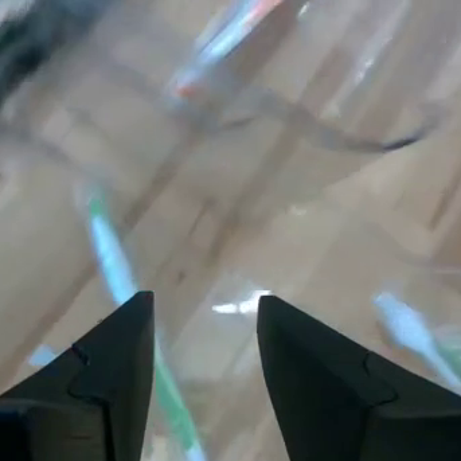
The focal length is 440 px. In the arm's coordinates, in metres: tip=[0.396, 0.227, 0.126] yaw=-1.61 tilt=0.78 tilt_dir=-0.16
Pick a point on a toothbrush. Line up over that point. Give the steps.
Toothbrush: pixel (117, 273)
Where the gripper would land: (167, 374)
Gap right in the image ≈ -0.025 m
Gap up in the image ≈ 0.045 m
Image right, in the arm's axes = (cos(yaw), sin(yaw)) = (cos(-1.61), sin(-1.61)) = (-0.039, -0.999)
Image up, in the arm's axes = (-sin(yaw), cos(yaw)) = (0.999, -0.039)
Move = gap right × image right + gap up × image up = -0.025 × (-0.039, -0.999) + 0.045 × (0.999, -0.039) = (0.046, 0.023) m
Goal = tip + move = (0.396, 0.227) + (0.046, 0.023) = (0.442, 0.250) m
Distance to move = √(0.046² + 0.023²) = 0.051 m
Lined up before moving (within 0.02 m)? 0.051 ≥ 0.02, so no
